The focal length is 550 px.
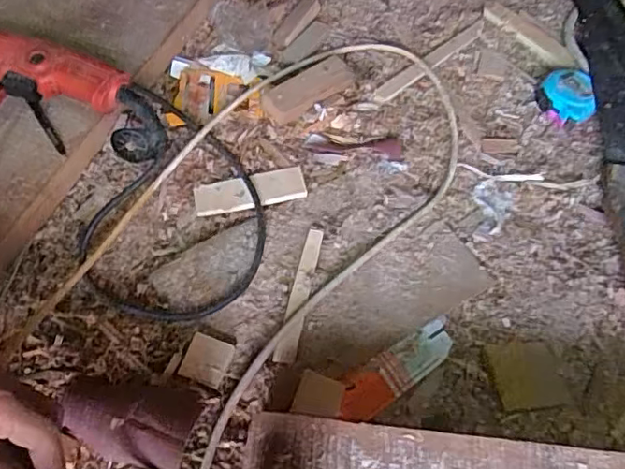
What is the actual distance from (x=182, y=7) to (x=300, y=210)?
0.283 metres

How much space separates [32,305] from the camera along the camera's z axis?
1.509 ft

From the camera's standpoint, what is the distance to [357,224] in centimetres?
52.6

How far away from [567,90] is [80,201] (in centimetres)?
52.8

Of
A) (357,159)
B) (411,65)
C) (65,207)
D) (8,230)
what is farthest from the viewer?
(411,65)

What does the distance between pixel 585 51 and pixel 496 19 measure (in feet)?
0.366

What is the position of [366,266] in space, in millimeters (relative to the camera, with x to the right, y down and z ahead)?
(46, 26, 504)

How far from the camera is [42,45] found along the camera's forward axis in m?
0.494

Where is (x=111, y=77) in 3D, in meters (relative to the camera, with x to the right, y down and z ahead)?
(-0.184, -0.144, 0.479)

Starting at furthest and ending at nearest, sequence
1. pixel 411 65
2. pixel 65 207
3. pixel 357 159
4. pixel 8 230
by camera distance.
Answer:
pixel 411 65, pixel 357 159, pixel 65 207, pixel 8 230

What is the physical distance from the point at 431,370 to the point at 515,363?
69mm

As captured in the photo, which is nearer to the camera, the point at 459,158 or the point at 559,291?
the point at 559,291

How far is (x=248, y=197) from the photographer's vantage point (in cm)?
53.5

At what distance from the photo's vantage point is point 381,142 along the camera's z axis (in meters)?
0.581

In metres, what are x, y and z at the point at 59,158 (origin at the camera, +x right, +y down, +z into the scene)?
(-0.235, -0.071, 0.491)

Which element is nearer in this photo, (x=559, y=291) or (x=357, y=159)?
(x=559, y=291)

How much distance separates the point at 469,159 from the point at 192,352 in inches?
13.38

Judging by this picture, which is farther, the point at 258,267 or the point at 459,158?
the point at 459,158

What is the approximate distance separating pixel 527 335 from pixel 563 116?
26.1cm

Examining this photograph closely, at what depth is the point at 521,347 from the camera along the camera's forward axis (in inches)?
19.48

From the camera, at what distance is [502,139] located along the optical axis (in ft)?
1.991

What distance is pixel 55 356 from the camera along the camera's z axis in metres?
0.436

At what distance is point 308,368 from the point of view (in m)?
0.454
